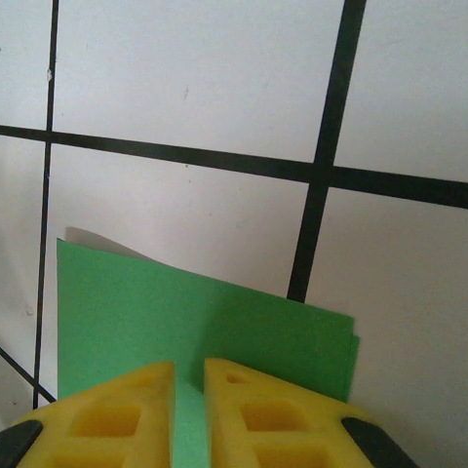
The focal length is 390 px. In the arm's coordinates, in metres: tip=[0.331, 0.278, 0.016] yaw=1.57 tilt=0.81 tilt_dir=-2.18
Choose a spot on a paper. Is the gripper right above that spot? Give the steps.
Paper: pixel (162, 312)
Spot straight below the gripper: (204, 373)
Offset right in the picture ≈ -0.014 m
Offset up in the picture ≈ 0.013 m
Picture right, in the arm's axes = (cos(yaw), sin(yaw)) = (cos(1.57), sin(1.57)) = (0.001, 1.000)
Picture up, in the arm's axes = (-sin(yaw), cos(yaw)) = (-1.000, 0.001)
Move = offset right × picture right + offset up × picture up = -0.014 × (0.001, 1.000) + 0.013 × (-1.000, 0.001) = (-0.013, -0.014) m
New position = tip + move = (0.331, 0.278) + (-0.013, -0.014) = (0.318, 0.264) m
Distance to move = √((-0.013)² + (-0.014)²) = 0.019 m
Lined up (within 0.02 m)? 0.019 < 0.02, so yes
